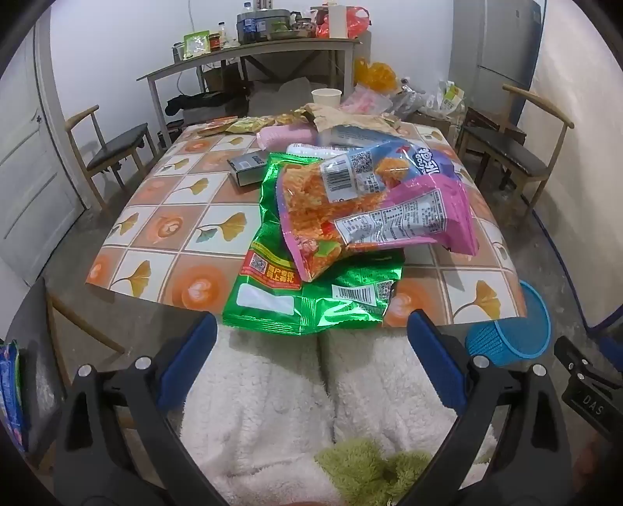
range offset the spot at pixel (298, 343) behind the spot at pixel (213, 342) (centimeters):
12
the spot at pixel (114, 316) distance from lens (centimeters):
60
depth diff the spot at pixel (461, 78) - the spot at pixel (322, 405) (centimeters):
109
